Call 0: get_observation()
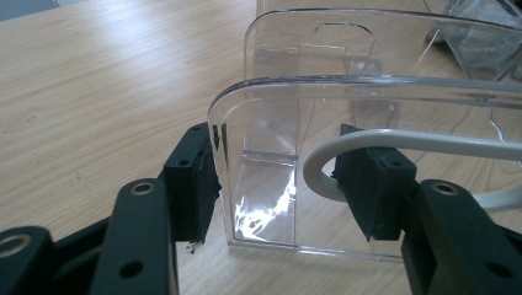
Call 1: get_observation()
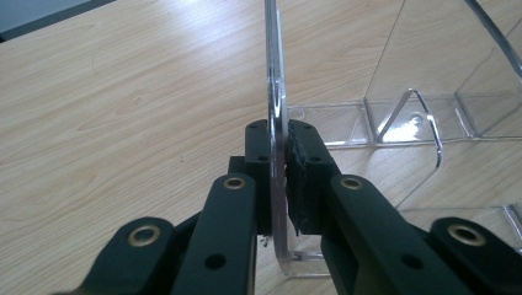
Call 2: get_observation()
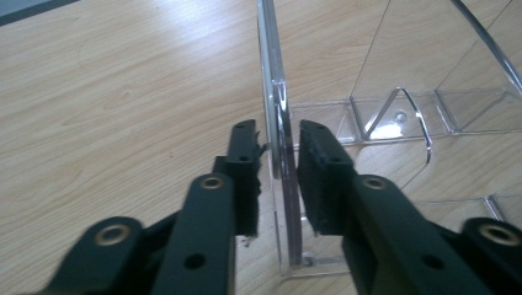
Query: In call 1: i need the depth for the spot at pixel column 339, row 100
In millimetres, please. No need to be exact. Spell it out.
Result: Two hundred forty-seven millimetres.
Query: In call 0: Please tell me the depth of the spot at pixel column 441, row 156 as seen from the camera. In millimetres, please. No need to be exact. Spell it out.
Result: Two hundred thirty-six millimetres.
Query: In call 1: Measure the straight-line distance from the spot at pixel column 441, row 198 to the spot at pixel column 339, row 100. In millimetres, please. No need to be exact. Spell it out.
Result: One hundred fourteen millimetres.
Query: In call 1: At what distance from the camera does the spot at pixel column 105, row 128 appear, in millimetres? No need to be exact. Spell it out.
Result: Two hundred fifty-six millimetres.
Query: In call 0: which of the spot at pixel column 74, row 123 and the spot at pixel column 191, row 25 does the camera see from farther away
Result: The spot at pixel column 191, row 25.
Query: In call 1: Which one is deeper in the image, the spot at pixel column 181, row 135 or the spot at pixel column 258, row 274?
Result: The spot at pixel column 181, row 135.
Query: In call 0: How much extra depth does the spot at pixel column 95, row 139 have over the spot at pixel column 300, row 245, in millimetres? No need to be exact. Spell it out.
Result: Forty-seven millimetres.
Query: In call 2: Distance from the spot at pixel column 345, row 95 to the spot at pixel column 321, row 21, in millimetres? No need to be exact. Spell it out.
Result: One hundred eleven millimetres.
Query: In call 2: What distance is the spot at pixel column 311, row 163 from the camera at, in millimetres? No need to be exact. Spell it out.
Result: Ninety-three millimetres.
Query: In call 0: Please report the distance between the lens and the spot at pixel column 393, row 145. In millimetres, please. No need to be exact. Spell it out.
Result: Eighty-six millimetres.
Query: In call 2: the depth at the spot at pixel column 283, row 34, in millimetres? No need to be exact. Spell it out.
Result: Two hundred ninety-seven millimetres.
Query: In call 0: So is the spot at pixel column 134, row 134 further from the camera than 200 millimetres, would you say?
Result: Yes.
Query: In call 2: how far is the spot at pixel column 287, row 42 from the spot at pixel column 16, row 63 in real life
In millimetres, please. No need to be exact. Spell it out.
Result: Three hundred two millimetres.
